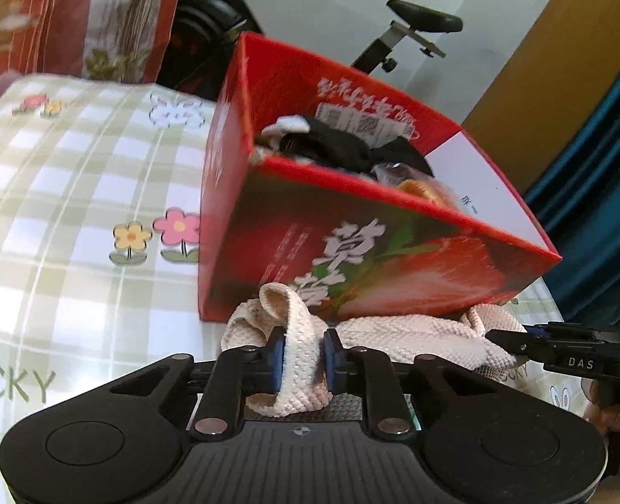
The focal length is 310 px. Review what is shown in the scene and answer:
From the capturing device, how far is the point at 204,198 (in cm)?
23.9

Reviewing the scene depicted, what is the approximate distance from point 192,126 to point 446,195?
0.292 meters

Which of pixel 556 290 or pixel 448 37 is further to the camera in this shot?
pixel 448 37

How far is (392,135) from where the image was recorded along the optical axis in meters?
0.362

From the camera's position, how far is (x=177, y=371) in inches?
3.20

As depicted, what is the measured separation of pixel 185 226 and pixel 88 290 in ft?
0.312

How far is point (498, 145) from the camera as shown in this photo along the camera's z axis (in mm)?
701

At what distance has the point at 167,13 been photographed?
1.961 ft

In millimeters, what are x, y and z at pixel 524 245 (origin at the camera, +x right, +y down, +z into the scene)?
(161, -6, 193)

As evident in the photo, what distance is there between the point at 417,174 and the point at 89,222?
0.982ft

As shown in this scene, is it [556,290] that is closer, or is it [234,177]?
[234,177]

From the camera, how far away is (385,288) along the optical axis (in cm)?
19.7

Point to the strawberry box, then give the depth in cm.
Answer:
(391, 267), 17.7 cm

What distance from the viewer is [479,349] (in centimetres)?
20.6

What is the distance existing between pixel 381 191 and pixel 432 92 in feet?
3.600

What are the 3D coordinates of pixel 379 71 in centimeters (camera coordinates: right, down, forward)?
(29.6, -76.2, 113.2)

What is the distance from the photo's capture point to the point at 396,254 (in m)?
0.169

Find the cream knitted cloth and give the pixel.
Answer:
(395, 338)

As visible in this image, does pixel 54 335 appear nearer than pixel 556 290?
Yes
